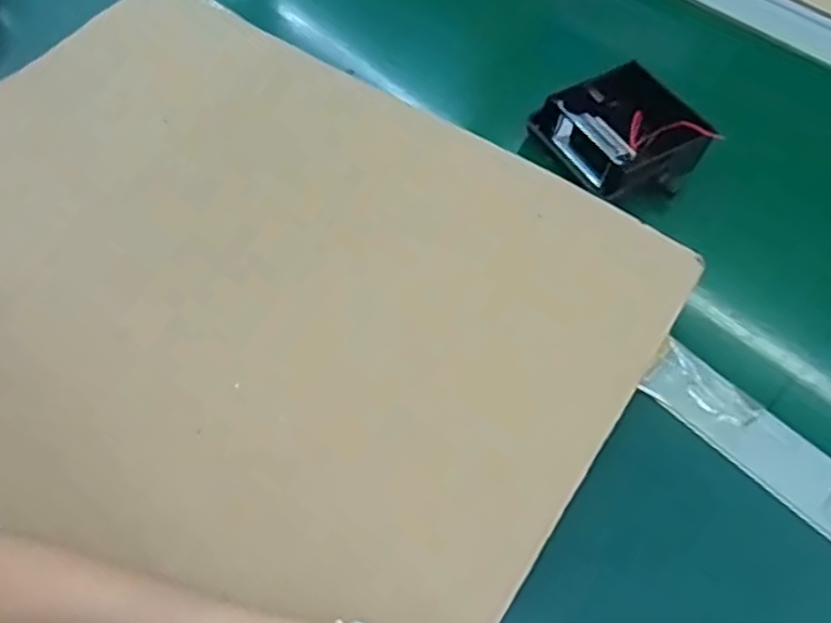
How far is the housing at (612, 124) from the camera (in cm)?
53.1
